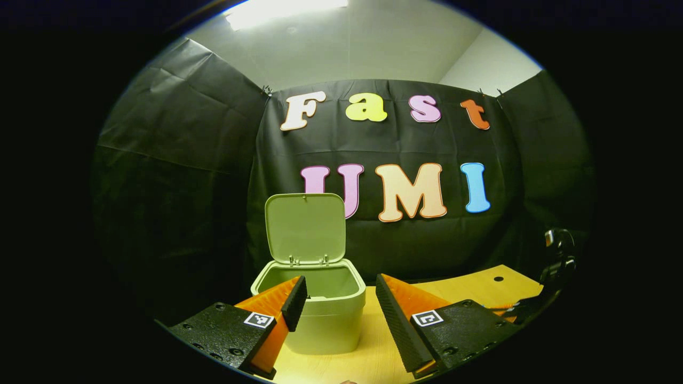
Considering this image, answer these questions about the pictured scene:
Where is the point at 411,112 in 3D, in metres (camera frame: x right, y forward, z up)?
(0.383, 0.768, 0.506)

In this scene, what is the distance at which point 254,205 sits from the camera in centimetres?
86.1

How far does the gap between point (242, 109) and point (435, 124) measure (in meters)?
1.062

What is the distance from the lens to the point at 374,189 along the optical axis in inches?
29.97

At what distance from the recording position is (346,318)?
22.4 cm

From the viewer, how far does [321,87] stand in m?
0.877

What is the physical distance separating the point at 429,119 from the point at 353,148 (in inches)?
18.51

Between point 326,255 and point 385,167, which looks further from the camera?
point 385,167

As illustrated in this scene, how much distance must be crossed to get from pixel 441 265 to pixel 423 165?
591 mm

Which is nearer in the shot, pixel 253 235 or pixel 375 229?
pixel 375 229

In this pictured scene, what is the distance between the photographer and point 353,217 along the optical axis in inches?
30.41

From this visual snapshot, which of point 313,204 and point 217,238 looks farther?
point 217,238

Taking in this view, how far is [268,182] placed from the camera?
87.1 centimetres

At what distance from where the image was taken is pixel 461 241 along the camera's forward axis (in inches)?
26.14

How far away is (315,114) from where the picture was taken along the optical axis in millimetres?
857

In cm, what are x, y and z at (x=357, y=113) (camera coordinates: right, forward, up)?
(8.8, 82.1, 49.6)

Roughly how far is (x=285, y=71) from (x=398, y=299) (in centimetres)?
251.5

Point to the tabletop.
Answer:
(373, 357)
